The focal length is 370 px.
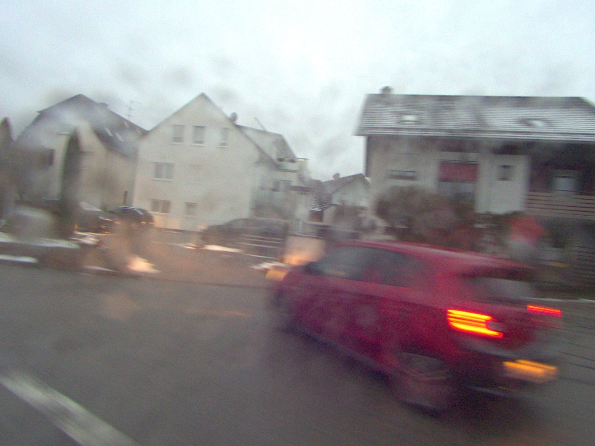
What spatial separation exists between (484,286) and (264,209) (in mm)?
27423

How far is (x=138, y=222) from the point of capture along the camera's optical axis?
25.5m

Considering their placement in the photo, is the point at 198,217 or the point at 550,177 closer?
the point at 550,177

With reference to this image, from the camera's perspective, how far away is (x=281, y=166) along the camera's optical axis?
104ft

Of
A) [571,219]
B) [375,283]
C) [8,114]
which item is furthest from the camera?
[571,219]

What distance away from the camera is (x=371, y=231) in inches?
751

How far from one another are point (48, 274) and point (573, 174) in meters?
23.1

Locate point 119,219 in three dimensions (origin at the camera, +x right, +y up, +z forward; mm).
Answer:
(-10004, 191, 20592)

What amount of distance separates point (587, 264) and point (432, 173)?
7300 mm

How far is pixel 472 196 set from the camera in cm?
1806

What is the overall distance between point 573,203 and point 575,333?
1486cm

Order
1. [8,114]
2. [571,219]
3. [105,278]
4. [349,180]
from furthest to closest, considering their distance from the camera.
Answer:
[349,180] > [571,219] > [8,114] > [105,278]

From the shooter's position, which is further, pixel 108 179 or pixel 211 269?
pixel 108 179

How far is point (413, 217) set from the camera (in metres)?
12.9

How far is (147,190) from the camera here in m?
29.4

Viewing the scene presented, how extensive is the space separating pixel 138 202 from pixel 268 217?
10529 mm

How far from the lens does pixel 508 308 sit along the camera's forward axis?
10.2 feet

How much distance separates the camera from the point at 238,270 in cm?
1137

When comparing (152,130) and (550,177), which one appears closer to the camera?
(550,177)

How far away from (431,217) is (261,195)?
654 inches

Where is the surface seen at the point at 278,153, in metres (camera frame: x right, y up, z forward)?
(-1.76, 6.25, 34.59)

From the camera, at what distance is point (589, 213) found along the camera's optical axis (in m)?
17.0

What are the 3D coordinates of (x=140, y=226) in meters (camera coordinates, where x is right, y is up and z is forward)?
(-10.88, -0.25, 25.44)
